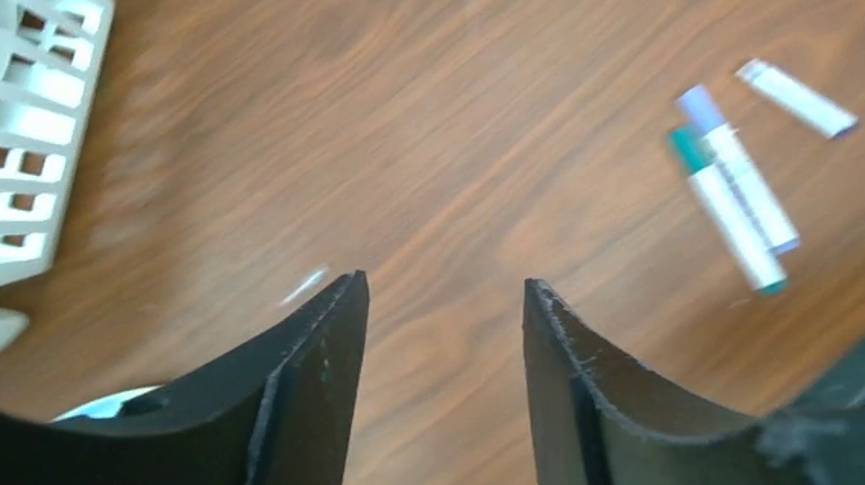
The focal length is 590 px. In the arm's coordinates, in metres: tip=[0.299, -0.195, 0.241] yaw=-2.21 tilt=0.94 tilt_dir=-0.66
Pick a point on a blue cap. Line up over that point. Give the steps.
Blue cap: at (697, 103)
Spot straight below the gripper: (446, 264)
Offset right in the picture ≈ 0.163 m
Offset up in the picture ≈ 0.105 m
Picture right, in the arm's axes = (cos(yaw), sin(yaw)) = (cos(-2.21), sin(-2.21)) = (-0.597, -0.803)
Picture up, in the arm's axes = (-sin(yaw), cos(yaw)) = (0.803, -0.597)
Move = offset right * picture right + offset up * picture up = 0.163 * (-0.597, -0.803) + 0.105 * (0.803, -0.597) = (-0.013, -0.194) m
New position = tip + move = (0.299, -0.195) + (-0.013, -0.194) = (0.286, -0.389) m
Length of the move = sqrt((-0.013)^2 + (-0.194)^2) = 0.194 m
Lined up before moving (within 0.02 m)? 0.194 >= 0.02, so no
